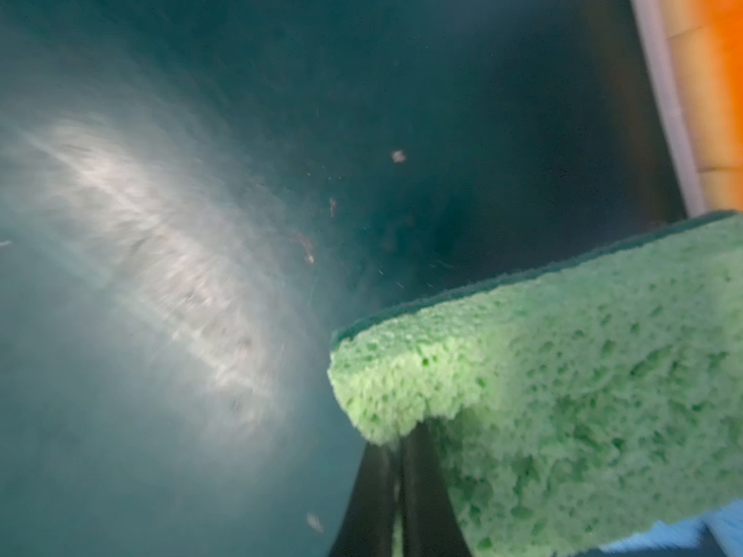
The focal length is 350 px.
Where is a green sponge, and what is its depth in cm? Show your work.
Position in the image: (608, 378)
Edge pixels: (562, 263), (642, 530)
Size in the image = √((642 - 562)² + (530 - 263)²) = 279 px
True size ≈ 7.0 cm
Depth = focal length · true size / size in the image = 350 · 7.0 / 279 = 8.8 cm
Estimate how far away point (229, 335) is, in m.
0.17
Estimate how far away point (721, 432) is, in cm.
9.0
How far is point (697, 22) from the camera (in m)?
0.16
